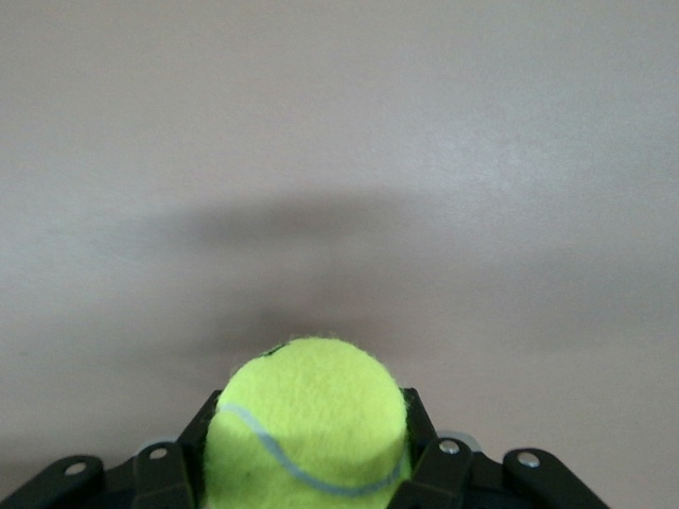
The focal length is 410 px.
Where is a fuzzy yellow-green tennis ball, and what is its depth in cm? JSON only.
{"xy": [308, 428], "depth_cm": 10.9}
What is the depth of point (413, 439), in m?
0.122
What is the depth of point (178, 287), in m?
0.302
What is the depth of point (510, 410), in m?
0.293
